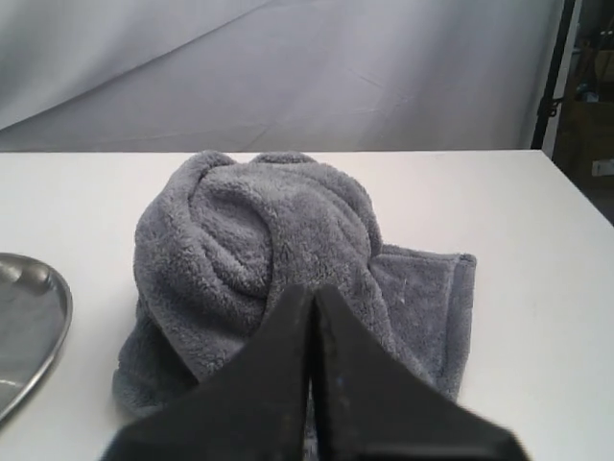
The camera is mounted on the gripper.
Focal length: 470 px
Compared with the jaws, the towel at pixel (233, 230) is off to the left.
The axial distance from the jaws to the towel is 8 inches.
